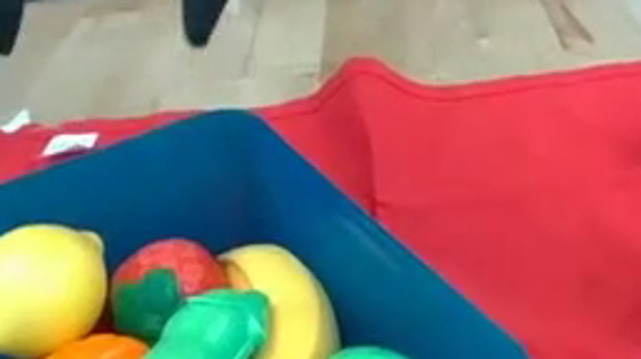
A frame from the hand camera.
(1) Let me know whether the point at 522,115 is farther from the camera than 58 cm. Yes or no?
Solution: No.
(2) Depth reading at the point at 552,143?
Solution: Roughly 39.3 cm from the viewpoint.
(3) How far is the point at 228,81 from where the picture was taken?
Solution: The camera is 49.9 cm from the point at 228,81.
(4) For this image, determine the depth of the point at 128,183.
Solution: Depth: 30.8 cm.
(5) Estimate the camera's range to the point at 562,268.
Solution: It's roughly 31.3 cm from the lens.
